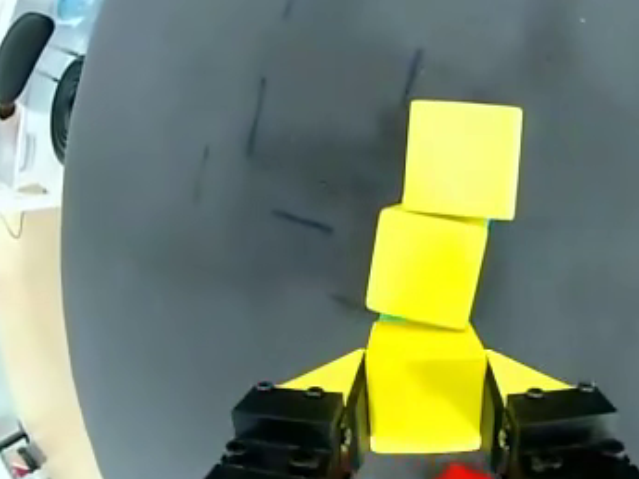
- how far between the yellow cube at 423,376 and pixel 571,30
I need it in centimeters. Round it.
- 18 cm
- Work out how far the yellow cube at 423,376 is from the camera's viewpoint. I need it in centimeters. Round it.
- 9 cm
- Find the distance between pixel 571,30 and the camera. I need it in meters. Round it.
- 0.14 m
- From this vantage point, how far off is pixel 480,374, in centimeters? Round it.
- 9 cm
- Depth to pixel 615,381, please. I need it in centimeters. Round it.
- 16 cm
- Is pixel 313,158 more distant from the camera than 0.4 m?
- no
